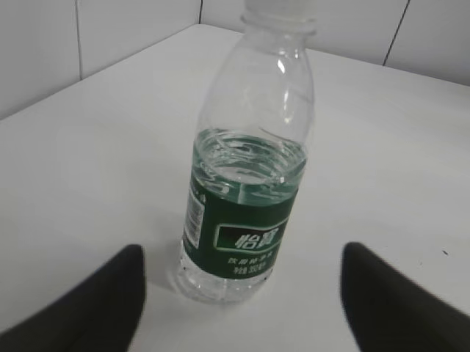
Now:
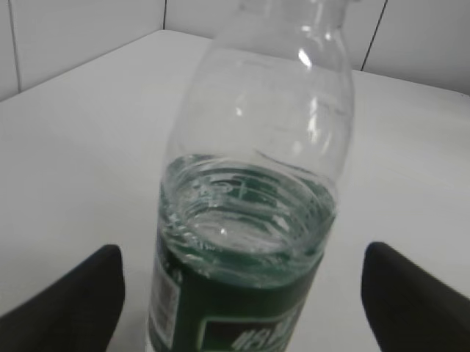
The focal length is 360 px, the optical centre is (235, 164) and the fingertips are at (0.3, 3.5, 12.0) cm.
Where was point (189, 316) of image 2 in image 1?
[209, 223]
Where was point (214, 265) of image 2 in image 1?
[226, 190]
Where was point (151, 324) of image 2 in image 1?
[185, 236]
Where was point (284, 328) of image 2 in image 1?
[270, 238]
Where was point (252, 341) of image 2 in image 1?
[248, 242]
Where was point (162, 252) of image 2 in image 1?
[194, 186]
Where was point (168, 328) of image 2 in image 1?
[196, 234]
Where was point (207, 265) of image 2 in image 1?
[221, 191]
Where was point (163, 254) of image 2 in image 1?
[194, 186]
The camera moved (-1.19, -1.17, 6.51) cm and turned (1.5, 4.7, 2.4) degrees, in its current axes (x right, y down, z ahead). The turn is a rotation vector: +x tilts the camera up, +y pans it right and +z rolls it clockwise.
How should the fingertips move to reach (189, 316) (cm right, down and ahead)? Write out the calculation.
Match in image 1: (209, 223)
Lens distortion: small
With the camera's turn undone = (209, 223) rotated by (-1.5, -4.7, -2.4) degrees = (182, 235)
Parallax in y = 235 - 316 = -81 px
Pixels from centre = 235 - 164 = 71 px
Depth = (focal length * move down - pixels from centre * move ahead) / parallax = (360 * (-1.17) - 71 * 6.51) / (-81) = (-421.2 - 462.21) / (-81) = -883.41 / (-81) = 10.9 cm
Right of the camera = (x - centre x) * depth / focal length = (189 - 235) * 10.9 / 360 = -1.4 cm
Down from the camera = (y - centre y) * depth / focal length = (316 - 164) * 10.9 / 360 = 4.6 cm
Offset = (right, down, depth) - fingertips = (-1.4, 4.6, 10.9) - (0.3, 3.5, 12.0) = (-1.7, 1.1, -1.1) cm
Between the fingers? yes
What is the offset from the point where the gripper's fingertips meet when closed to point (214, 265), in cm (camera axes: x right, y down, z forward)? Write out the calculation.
Match in image 1: (226, 190)
Lens distortion: small
With the camera's turn undone = (226, 190) rotated by (-1.5, -4.7, -2.4) degrees = (198, 201)
Parallax in y = 201 - 265 = -64 px
Pixels from centre = 201 - 164 = 37 px
Depth = (focal length * move down - pixels from centre * move ahead) / parallax = (360 * (-1.17) - 37 * 6.51) / (-64) = (-421.2 - 240.87) / (-64) = -662.07 / (-64) = 10.3 cm
Right of the camera = (x - centre x) * depth / focal length = (214 - 235) * 10.3 / 360 = -0.6 cm
Down from the camera = (y - centre y) * depth / focal length = (265 - 164) * 10.3 / 360 = 2.9 cm
Offset = (right, down, depth) - fingertips = (-0.6, 2.9, 10.3) - (0.3, 3.5, 12.0) = (-0.9, -0.6, -1.7) cm
Between the fingers? maybe
